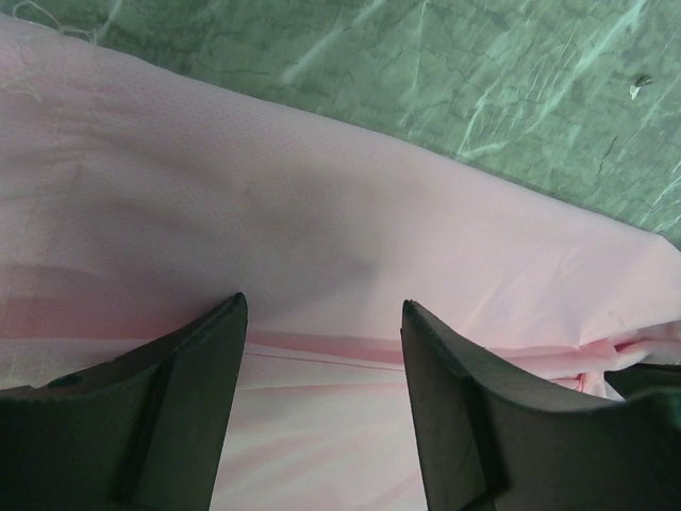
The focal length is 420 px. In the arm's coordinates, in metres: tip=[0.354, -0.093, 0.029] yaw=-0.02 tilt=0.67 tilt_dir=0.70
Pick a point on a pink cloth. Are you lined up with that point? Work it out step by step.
Pink cloth: pixel (164, 194)
Where the gripper would land if lowered vertically: (301, 285)
Error right in the picture ≈ -0.043 m
Error up in the picture ≈ 0.044 m
Picture right, in the arm's axes = (cos(yaw), sin(yaw)) = (cos(-0.02), sin(-0.02)) = (1.000, -0.020)
Picture up, in the arm's axes = (-sin(yaw), cos(yaw)) = (0.020, 1.000)
Move = error right * picture right + error up * picture up = -0.043 * (1.000, -0.020) + 0.044 * (0.020, 1.000) = (-0.042, 0.045) m
Goal = tip + move = (0.354, -0.093) + (-0.042, 0.045) = (0.312, -0.048) m
Distance to move = sqrt((-0.042)^2 + 0.045^2) = 0.062 m
Lined up (within 0.02 m)? 0.062 >= 0.02, so no
